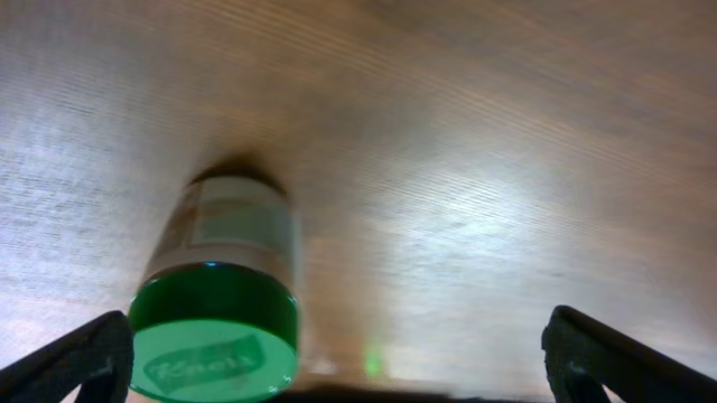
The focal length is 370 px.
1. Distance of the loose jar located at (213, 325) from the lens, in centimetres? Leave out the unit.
11.7
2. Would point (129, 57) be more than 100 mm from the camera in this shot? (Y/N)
Y.
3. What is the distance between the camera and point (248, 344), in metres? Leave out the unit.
0.127
